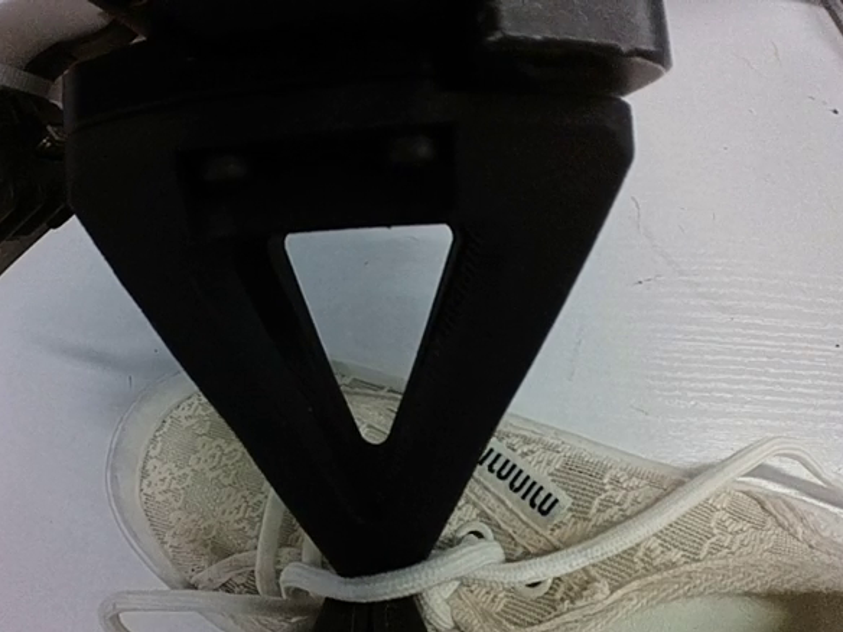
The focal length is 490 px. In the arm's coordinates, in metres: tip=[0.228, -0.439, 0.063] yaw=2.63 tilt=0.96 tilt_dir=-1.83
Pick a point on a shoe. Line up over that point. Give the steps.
Shoe: at (591, 569)
Where the gripper would land: (441, 578)
Error right in the image ≈ 0.043 m
Error up in the image ≈ 0.000 m
Image right, in the arm's axes = (cos(yaw), sin(yaw)) = (cos(2.63), sin(2.63)) = (-0.872, 0.490)
Image up, in the arm's axes = (-sin(yaw), cos(yaw)) = (-0.490, -0.872)
Move = error right * image right + error up * image up = 0.043 * (-0.872, 0.490) + 0.000 * (-0.490, -0.872) = (-0.037, 0.021) m
Goal = tip + move = (0.228, -0.439) + (-0.037, 0.021) = (0.191, -0.418) m
Length of the move = sqrt((-0.037)^2 + 0.021^2) = 0.043 m
Lined up before the move (within 0.02 m)? 0.043 >= 0.02, so no
